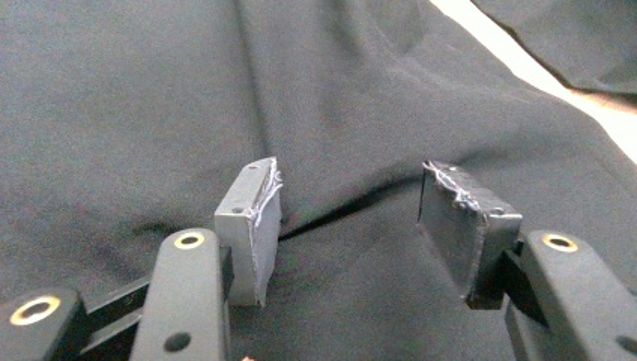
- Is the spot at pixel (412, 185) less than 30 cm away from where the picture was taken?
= yes
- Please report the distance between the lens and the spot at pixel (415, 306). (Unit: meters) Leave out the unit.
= 0.144
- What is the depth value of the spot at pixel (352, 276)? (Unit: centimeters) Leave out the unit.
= 15.1
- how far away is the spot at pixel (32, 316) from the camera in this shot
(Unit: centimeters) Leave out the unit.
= 5.5
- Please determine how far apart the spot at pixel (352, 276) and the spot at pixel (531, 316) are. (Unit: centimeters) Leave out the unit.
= 9.3
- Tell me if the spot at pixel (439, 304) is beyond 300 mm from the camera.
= no
